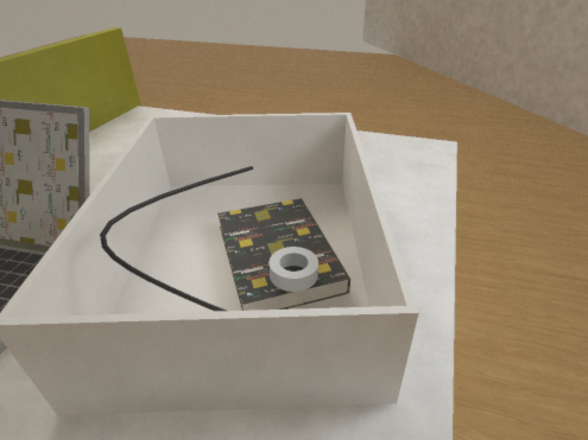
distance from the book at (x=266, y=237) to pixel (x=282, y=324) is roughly 232mm
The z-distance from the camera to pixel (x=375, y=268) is 397mm.
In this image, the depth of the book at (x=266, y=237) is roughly 509mm.
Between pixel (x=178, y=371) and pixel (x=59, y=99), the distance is 697mm.
